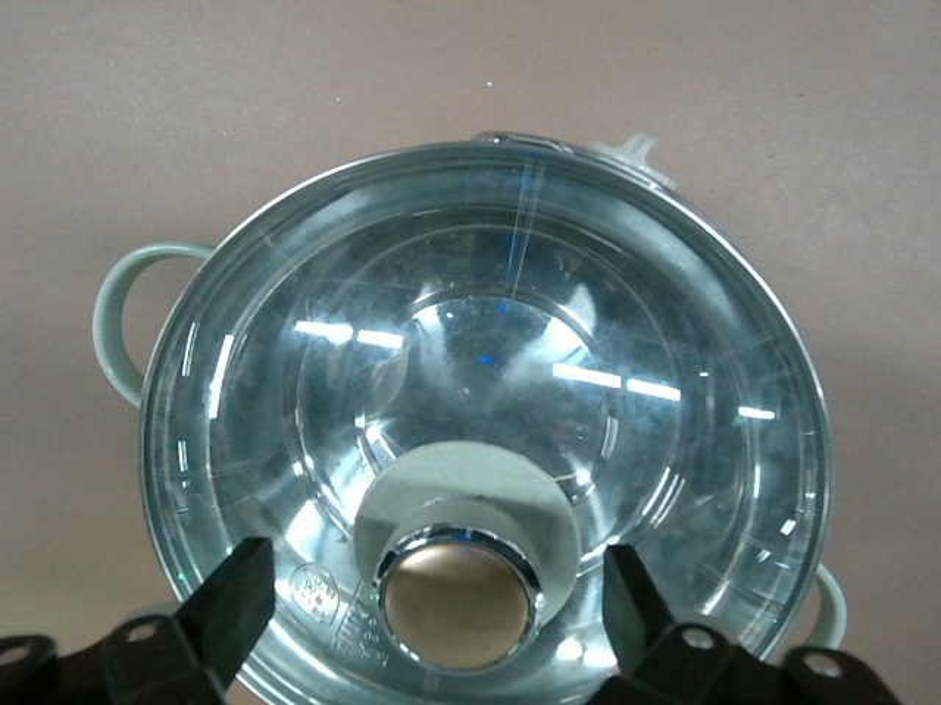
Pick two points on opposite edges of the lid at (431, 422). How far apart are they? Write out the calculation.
Actual span ≈ 23.1 cm
Endpoints: (141, 422), (825, 422)
Apparent span = 825 − 141 = 684 px
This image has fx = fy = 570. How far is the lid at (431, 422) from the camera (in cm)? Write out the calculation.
Depth = focal length × actual span ÷ apparent span = 570 × 23.1 ÷ 684 = 19.2 cm
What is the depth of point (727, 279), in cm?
17.8
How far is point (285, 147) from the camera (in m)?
0.307
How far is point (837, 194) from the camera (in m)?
0.289
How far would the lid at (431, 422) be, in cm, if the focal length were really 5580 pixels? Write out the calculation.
Depth = focal length × actual span ÷ apparent span = 5580 × 23.1 ÷ 684 = 188.4 cm
